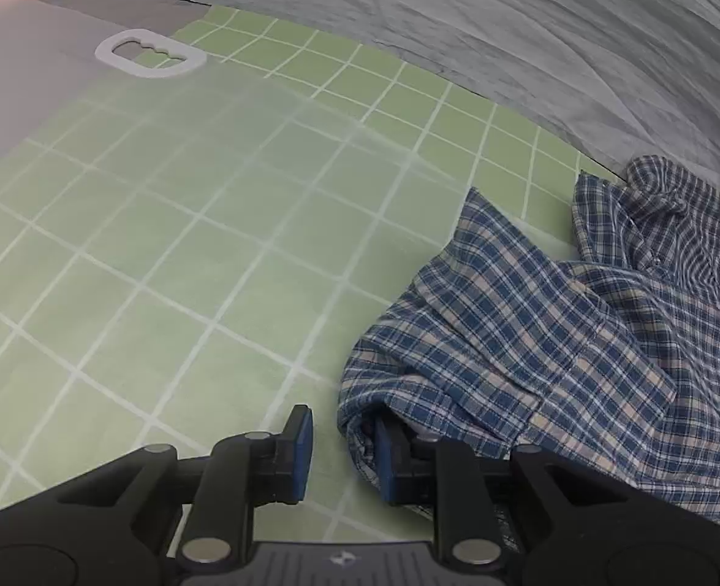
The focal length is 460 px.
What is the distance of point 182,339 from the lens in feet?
0.56

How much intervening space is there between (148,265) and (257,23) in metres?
0.26

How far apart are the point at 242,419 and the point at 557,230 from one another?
211mm

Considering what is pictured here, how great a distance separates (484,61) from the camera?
318mm

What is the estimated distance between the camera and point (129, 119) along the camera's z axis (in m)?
0.23

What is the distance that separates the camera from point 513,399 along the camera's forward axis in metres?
0.15

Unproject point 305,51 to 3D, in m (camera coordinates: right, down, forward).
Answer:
(-0.040, -0.184, 0.311)

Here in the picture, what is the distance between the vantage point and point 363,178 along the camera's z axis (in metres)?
0.24

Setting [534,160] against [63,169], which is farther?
[534,160]

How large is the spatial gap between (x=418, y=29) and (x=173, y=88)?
194 millimetres

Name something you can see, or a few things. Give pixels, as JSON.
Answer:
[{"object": "plaid shirt", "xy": [587, 353]}]

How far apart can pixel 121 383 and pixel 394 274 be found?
0.13 meters

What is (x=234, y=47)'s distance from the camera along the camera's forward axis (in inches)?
11.72

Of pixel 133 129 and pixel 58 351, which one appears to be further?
pixel 133 129

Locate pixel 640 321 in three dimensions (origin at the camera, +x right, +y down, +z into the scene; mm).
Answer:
(139, 13, 196)

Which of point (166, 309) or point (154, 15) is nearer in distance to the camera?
point (166, 309)

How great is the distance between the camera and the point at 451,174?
0.861ft

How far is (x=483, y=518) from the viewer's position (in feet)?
0.22
